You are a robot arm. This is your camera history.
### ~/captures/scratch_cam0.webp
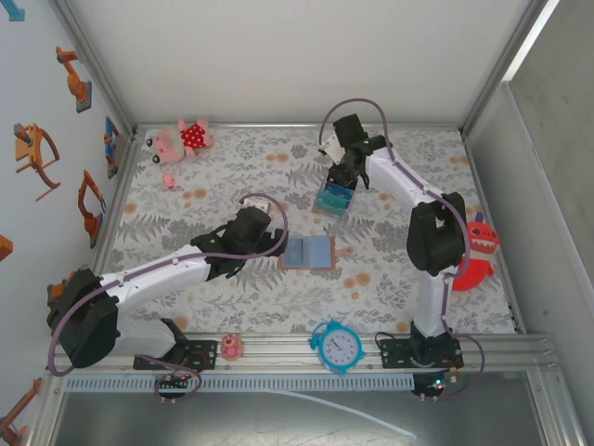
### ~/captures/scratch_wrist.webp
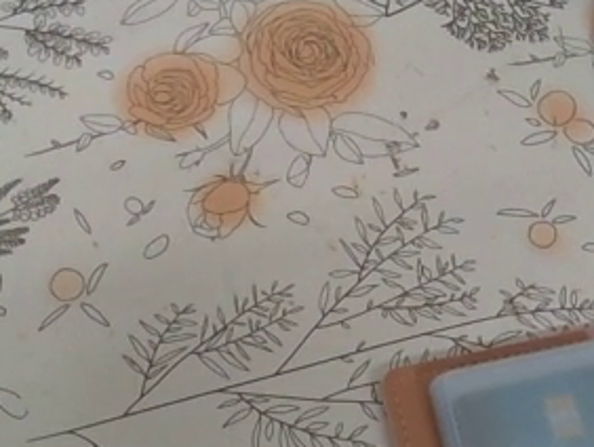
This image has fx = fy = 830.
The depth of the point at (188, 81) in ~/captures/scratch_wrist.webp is 24.9 cm.
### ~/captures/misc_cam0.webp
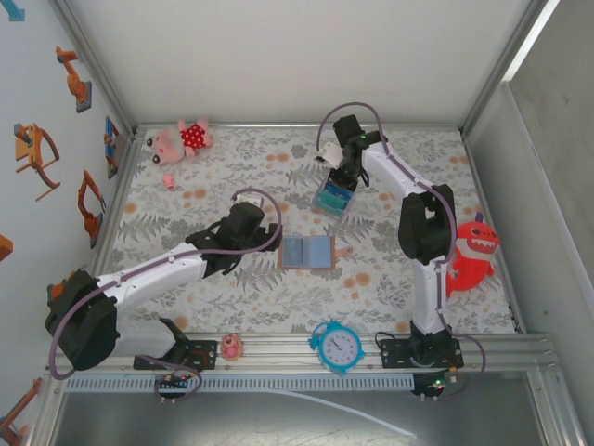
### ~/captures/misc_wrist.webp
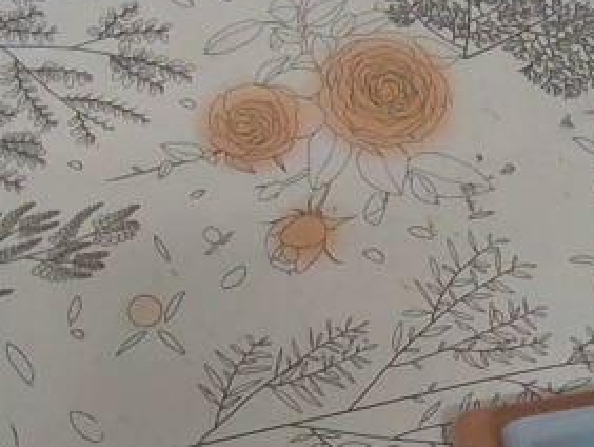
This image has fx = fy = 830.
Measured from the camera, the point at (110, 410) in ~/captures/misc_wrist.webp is 21.4 cm away.
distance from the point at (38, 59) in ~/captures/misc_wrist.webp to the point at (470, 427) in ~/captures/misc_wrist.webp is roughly 16.5 cm
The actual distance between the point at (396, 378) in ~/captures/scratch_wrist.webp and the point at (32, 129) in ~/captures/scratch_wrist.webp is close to 12.5 cm.
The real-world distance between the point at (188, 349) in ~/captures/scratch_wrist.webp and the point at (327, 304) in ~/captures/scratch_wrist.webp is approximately 3.9 cm.
